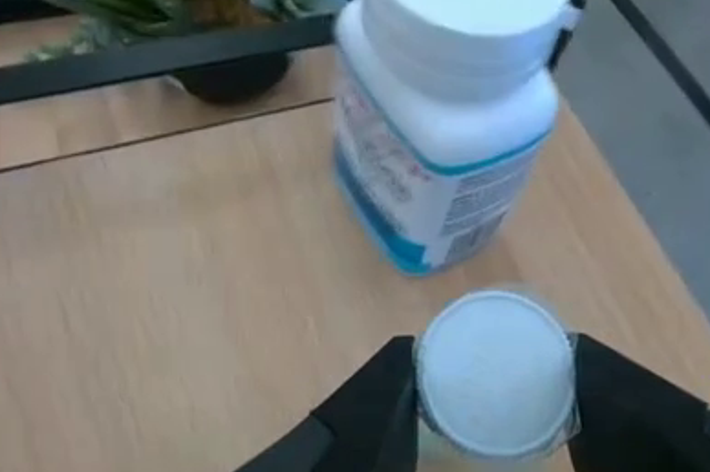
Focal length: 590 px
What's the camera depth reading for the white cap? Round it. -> 9 centimetres
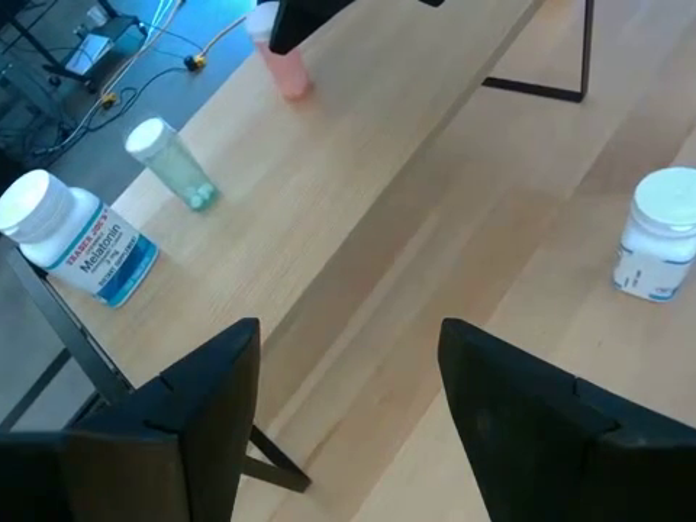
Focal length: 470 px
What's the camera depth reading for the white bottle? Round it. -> 26 centimetres
